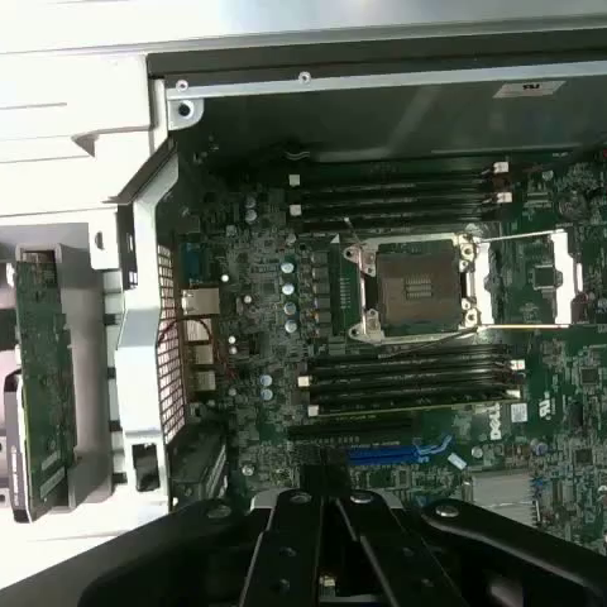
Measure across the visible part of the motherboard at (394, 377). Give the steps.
Real size ≈ 23.9 cm
Edge pixels: (389, 162), (398, 497)
Apparent size = √((398 - 389)² + (497 - 162)²) = 335 px
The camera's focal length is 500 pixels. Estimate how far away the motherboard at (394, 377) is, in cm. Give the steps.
Depth = focal length · real size / apparent size = 500 · 23.9 / 335 = 35.7 cm
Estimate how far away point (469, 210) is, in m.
0.351
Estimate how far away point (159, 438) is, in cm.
20.3
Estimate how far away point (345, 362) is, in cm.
35.1
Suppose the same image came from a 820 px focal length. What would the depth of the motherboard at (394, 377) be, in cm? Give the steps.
Depth = focal length · real size / apparent size = 820 · 23.9 / 335 = 58.5 cm
